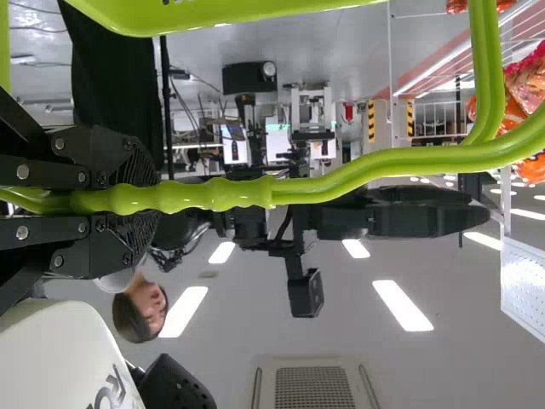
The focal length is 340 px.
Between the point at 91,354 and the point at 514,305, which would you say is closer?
the point at 91,354

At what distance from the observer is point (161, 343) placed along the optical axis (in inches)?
113.57

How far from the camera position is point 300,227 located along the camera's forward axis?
1.195 feet

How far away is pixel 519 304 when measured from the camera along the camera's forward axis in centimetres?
73.7

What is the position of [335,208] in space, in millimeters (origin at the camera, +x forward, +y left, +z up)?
(322, -62, -7)

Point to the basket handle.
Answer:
(316, 185)

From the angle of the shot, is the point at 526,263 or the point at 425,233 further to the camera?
the point at 526,263

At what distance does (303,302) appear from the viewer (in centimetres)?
37.5

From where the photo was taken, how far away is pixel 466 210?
27.8 centimetres

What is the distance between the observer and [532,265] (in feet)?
2.26

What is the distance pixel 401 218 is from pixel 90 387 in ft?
0.88

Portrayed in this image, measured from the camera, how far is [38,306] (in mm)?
211

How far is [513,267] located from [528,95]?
41.8 centimetres

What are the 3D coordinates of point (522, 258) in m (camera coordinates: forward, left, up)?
(0.717, -0.543, -0.124)

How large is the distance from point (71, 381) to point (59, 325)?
0.119ft

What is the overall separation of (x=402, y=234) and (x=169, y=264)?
3.289 ft

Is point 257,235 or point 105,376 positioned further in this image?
point 257,235

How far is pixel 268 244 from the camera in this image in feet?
1.28
